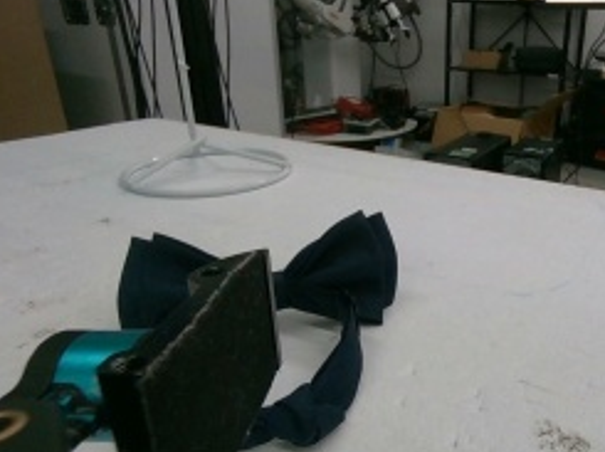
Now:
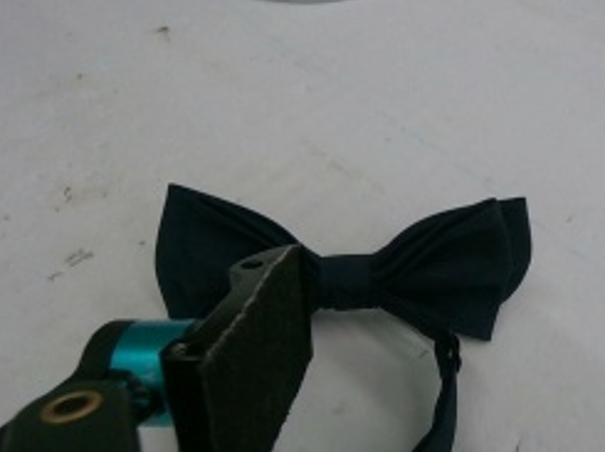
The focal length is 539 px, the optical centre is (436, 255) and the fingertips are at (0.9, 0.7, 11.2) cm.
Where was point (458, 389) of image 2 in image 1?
[361, 334]
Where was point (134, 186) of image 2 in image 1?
[88, 294]
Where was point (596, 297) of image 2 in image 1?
[458, 294]
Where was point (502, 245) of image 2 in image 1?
[374, 246]
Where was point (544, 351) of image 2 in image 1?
[424, 323]
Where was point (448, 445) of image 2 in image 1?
[357, 362]
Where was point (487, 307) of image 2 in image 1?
[374, 296]
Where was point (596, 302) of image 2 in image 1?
[458, 297]
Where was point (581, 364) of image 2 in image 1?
[453, 325]
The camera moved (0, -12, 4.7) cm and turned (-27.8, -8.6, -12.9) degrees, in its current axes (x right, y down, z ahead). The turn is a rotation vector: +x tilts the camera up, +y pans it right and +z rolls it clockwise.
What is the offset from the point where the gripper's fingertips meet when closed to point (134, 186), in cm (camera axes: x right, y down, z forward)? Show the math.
In image 1: (88, 294)
Lens distortion: small
Without the rotation = (88, 294) rotated by (27.8, 8.6, 12.9) degrees = (191, -48)
Shift in y = -48 - 186 = -234 px
Pixels from centre = -48 - 255 = -303 px
Depth = (focal length × move down - pixels from centre × move ahead) / shift = (539 × (-12) - (-303) × 4.7) / (-234) = (-6468 - (-1424.1)) / (-234) = -5043.9 / (-234) = 21.6 cm
Right of the camera = (x - centre x) × depth / focal length = (134 - 436) × 21.6 / 539 = -12.1 cm
Down from the camera = (y - centre y) × depth / focal length = (186 - 255) × 21.6 / 539 = -2.8 cm
From the fingertips = (right, down, depth) - fingertips = (-12.1, -2.8, 21.6) - (0.9, 0.7, 11.2) = (-13.0, -3.5, 10.4) cm
Between the fingers? no
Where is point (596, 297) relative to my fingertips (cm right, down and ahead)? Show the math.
In image 1: (458, 294)
Lens distortion: small
Without the rotation = (458, 294) rotated by (27.8, 8.6, 12.9) degrees = (568, 34)
Shift in y = 34 - 297 = -263 px
Pixels from centre = 34 - 255 = -221 px
Depth = (focal length × move down - pixels from centre × move ahead) / shift = (539 × (-12) - (-221) × 4.7) / (-263) = (-6468 - (-1038.7)) / (-263) = -5429.3 / (-263) = 20.6 cm
Right of the camera = (x - centre x) × depth / focal length = (596 - 436) × 20.6 / 539 = 6.1 cm
Down from the camera = (y - centre y) × depth / focal length = (297 - 255) × 20.6 / 539 = 1.6 cm
From the fingertips = (right, down, depth) - fingertips = (6.1, 1.6, 20.6) - (0.9, 0.7, 11.2) = (5.2, 0.9, 9.4) cm
Between the fingers? no
